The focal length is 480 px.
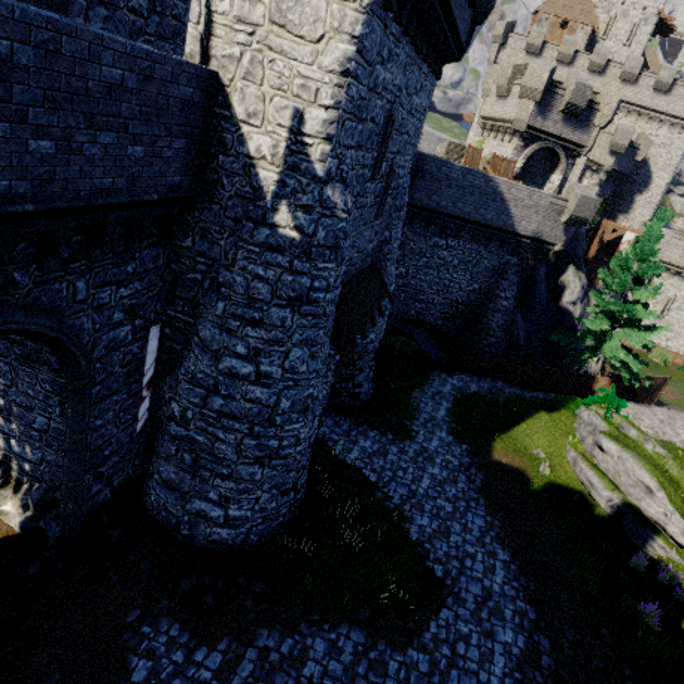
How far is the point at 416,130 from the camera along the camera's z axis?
1679 cm

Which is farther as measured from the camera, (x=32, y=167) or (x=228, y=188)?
(x=228, y=188)

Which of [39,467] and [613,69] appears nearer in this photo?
[39,467]

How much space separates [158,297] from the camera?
39.1ft

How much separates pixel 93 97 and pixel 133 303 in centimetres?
477

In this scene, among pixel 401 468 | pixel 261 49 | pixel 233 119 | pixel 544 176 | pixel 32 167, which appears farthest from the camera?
pixel 544 176

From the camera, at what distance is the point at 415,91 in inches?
565

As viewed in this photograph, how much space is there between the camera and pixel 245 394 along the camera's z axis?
1152cm

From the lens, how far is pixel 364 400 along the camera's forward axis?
69.9ft

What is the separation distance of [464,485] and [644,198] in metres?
41.2

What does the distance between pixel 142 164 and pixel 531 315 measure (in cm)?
2525

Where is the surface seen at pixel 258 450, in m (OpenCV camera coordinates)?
(-2.03, 2.66, 12.08)

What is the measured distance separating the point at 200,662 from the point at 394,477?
8499 mm

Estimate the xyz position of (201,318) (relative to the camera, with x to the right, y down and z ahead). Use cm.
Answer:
(-338, -61, 1184)

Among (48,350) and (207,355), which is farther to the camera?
(207,355)

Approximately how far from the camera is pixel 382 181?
14.8 m

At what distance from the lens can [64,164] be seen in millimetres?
7382

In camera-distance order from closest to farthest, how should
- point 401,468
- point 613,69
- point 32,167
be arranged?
point 32,167, point 401,468, point 613,69

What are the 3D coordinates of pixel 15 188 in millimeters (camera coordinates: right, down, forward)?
(-4491, -2140, 6823)

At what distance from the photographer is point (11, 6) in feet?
19.1

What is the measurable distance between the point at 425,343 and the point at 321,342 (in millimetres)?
16927

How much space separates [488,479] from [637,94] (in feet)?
138

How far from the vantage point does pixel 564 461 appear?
66.4 feet
